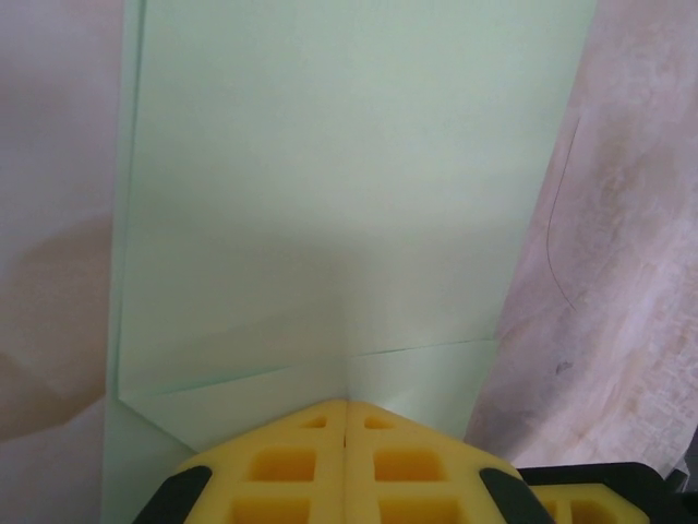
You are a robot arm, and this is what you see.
> Which object lies further away from the lens, the paper at pixel (349, 164) or the point at (563, 67)?
The point at (563, 67)
> At what distance from the camera does the point at (380, 56) appear?
7.3 cm
> Report the depth value at the point at (625, 498).
9.3 cm
> does the point at (541, 239) sit further than 20 cm away from the lens
No
